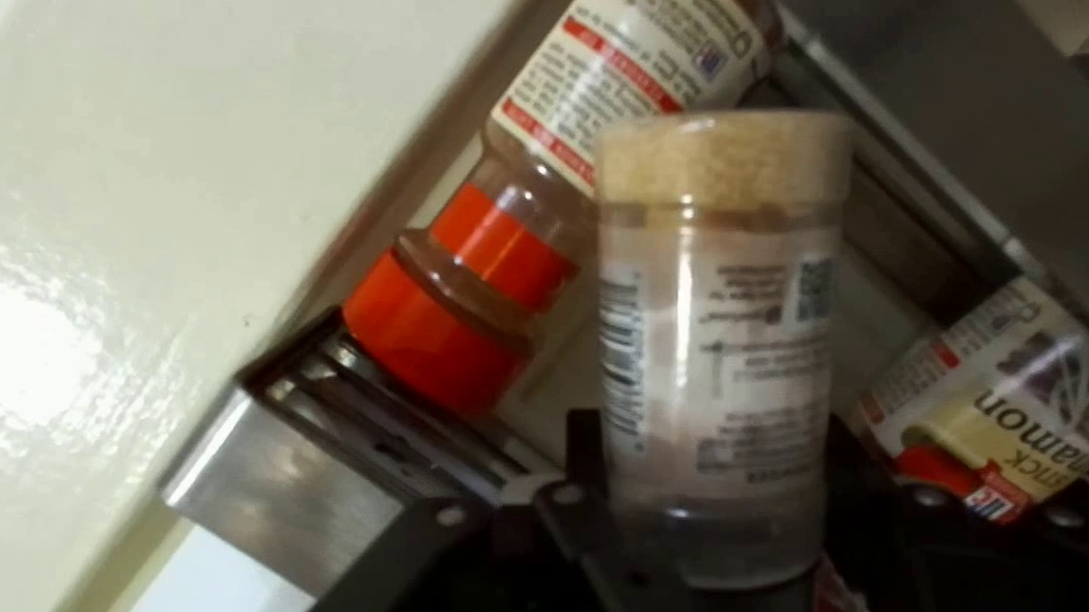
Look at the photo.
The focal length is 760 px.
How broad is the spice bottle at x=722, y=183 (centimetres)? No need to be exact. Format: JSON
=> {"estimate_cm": 4}
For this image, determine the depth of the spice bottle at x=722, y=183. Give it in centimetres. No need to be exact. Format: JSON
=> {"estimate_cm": 12}
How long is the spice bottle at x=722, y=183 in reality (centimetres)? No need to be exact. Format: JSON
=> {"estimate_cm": 8}
